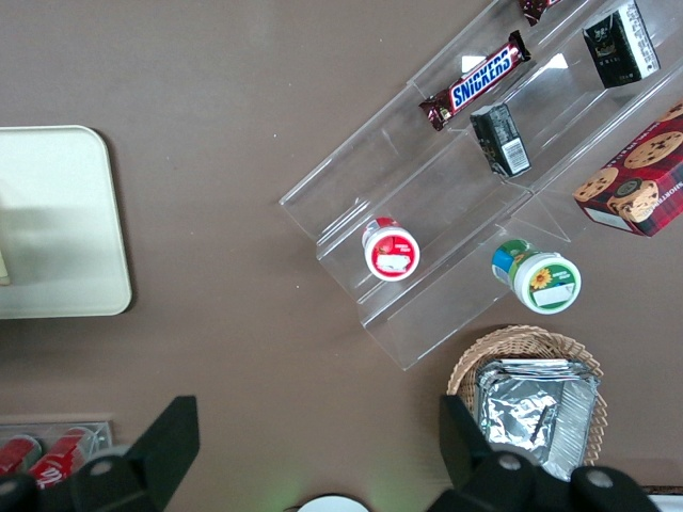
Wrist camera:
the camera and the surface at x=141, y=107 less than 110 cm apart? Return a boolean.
true
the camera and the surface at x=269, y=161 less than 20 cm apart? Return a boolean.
false
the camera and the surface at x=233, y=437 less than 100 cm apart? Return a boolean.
true
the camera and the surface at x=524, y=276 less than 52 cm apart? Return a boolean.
true
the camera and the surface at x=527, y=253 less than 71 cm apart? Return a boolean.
true
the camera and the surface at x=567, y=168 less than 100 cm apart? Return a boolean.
true
